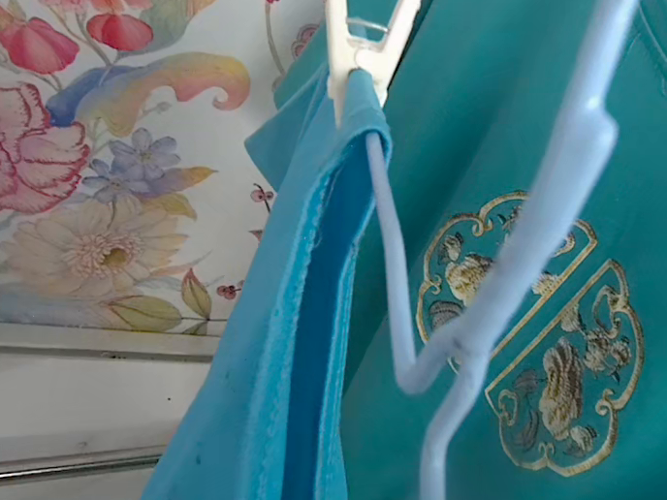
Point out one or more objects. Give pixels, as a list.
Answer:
- blue hanger [532, 248]

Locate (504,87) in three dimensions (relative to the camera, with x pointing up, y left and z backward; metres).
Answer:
(0.081, -0.093, -0.338)

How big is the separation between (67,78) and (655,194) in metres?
0.396

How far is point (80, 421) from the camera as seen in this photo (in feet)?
1.882

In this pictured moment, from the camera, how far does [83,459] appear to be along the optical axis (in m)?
0.551

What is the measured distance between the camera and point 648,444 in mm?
292

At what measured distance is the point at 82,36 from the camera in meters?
0.469

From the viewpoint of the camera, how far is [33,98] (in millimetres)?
497

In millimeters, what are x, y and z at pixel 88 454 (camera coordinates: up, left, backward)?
(-153, 187, -557)

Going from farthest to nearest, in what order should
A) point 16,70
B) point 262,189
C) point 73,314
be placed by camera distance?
point 73,314
point 262,189
point 16,70

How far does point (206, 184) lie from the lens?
57.3 cm

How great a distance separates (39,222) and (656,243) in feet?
1.567

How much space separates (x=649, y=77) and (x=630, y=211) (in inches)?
2.29

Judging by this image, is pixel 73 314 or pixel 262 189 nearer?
pixel 262 189

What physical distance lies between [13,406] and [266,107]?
0.299m

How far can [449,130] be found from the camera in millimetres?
368

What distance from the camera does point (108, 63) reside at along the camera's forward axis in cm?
48.4

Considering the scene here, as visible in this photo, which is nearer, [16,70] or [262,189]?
[16,70]
